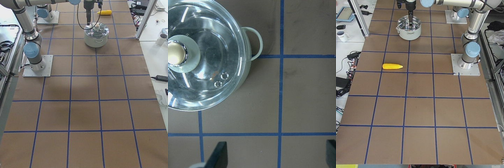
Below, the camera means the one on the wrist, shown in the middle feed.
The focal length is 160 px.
1. Looking at the wrist camera feed, what's the up/down separation between the lid at (203,77) and the gripper's pointing line in cm? Digits only. Use signs: + is down.
-5.5
2. Which side of the fingers is the lid at (203,77) on, and how far over in cm? Digits only. Use signs: + is right.
-14.8
3. gripper pushed 40 centimeters where it points... still short of the lid at (203,77)?
No
